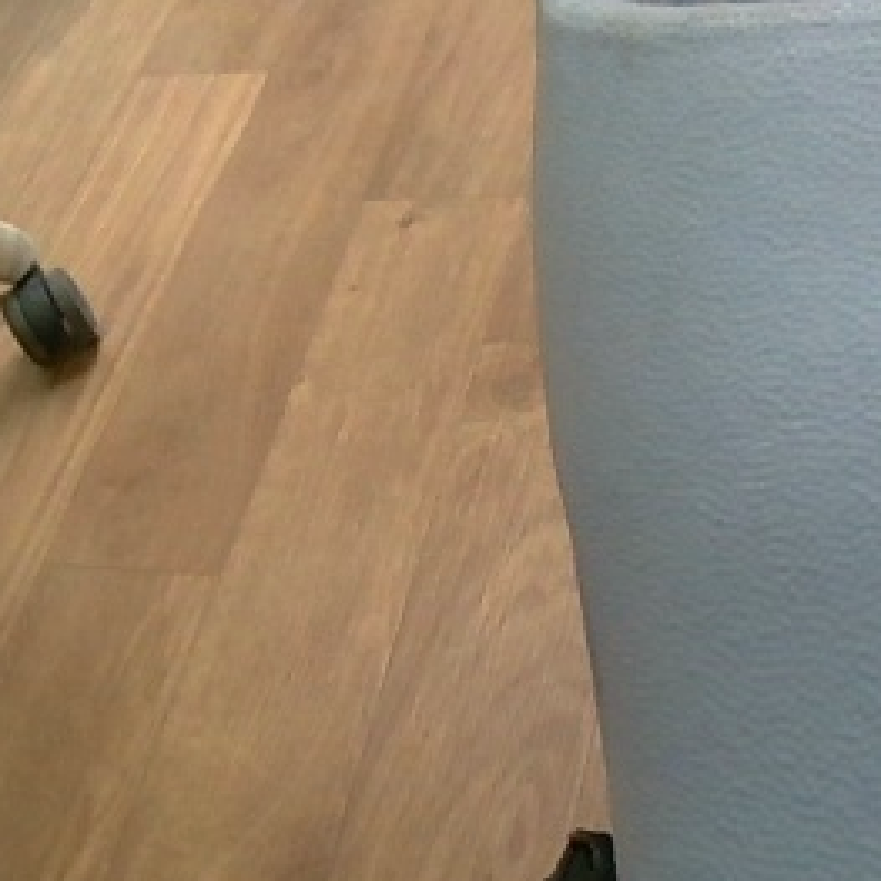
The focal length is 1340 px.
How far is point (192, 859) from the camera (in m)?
0.613
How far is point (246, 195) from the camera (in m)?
0.889
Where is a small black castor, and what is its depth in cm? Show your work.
Pixel: (48, 316)
Endpoints: (25, 276), (73, 356)
Size in the image = √((73 − 25)² + (356 − 276)²) = 93 px
Actual size ≈ 5.4 cm
Depth = focal length × actual size / size in the image = 1340 × 5.4 / 93 = 77.8 cm
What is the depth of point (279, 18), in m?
1.022
